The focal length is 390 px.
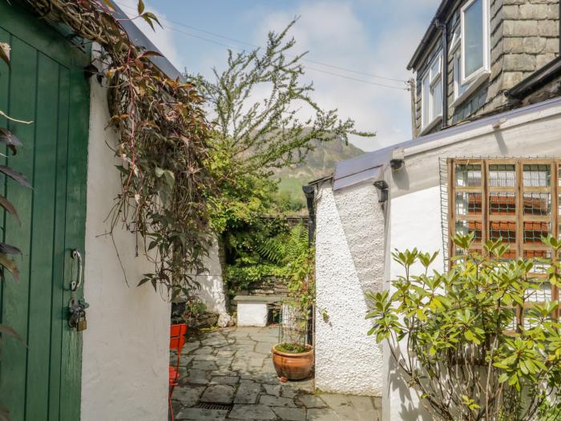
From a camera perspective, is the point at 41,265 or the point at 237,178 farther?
the point at 237,178

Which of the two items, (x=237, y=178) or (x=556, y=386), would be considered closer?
(x=556, y=386)

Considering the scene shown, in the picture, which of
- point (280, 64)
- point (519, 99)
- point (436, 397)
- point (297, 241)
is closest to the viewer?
point (436, 397)

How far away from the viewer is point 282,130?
11.2 m

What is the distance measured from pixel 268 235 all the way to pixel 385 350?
19.4 ft

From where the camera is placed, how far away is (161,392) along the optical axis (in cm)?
324

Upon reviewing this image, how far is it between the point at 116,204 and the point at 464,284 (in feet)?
8.43

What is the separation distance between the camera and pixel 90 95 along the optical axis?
2.33m

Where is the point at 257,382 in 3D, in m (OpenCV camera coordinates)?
(-0.32, 2.40, 5.41)

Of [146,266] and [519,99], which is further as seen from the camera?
[519,99]

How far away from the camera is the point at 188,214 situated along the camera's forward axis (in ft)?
9.34

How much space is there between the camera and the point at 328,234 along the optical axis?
16.8ft

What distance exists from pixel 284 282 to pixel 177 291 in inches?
252

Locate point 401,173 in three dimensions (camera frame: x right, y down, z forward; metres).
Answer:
(1.10, -0.34, 3.53)

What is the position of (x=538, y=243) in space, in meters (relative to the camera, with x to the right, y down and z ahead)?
(2.15, 0.27, 3.23)

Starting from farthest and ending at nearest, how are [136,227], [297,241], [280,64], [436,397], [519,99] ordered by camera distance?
1. [280,64]
2. [297,241]
3. [519,99]
4. [436,397]
5. [136,227]

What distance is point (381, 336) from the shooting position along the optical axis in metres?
3.08

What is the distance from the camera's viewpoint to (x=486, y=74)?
5.81 metres

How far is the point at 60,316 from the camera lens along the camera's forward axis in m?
2.05

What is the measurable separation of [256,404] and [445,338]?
268 cm

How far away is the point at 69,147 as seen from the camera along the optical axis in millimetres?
2127

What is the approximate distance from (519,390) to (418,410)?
98cm

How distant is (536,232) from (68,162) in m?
3.52
